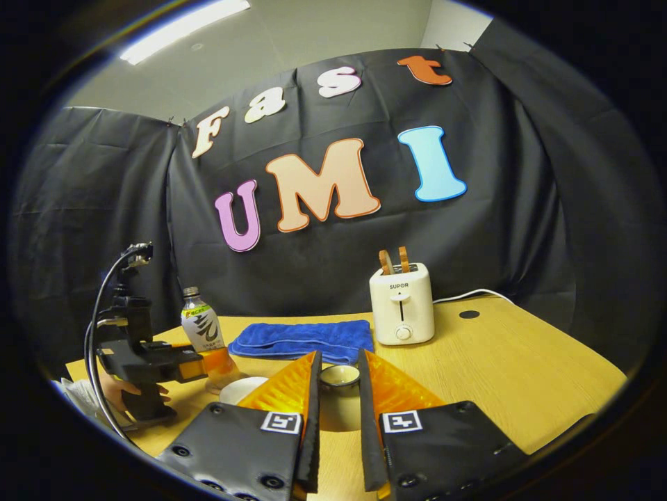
Query: Range to point (329, 279), in mm? A rough figure will do. Reply in plain English.
Result: Close to 777 millimetres.
Query: Range to the bottle at (204, 333), in mm? A rough figure will do. Reply in plain English.
Result: Close to 274 millimetres.
Query: Range to the teacup lid at (340, 376), in mm? A rough figure will do. Reply in plain English.
Result: Close to 113 millimetres.
